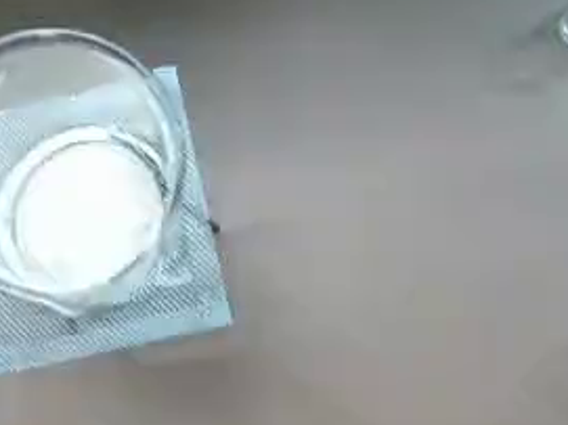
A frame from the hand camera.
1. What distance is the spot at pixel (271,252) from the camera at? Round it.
It's roughly 52 cm from the lens.
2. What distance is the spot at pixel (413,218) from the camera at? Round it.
It's roughly 53 cm from the lens.
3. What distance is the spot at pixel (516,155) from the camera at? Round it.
It's roughly 55 cm from the lens.
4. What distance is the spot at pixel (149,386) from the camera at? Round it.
It's roughly 50 cm from the lens.
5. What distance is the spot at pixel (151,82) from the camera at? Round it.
It's roughly 29 cm from the lens.
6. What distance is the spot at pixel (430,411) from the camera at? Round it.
It's roughly 52 cm from the lens.
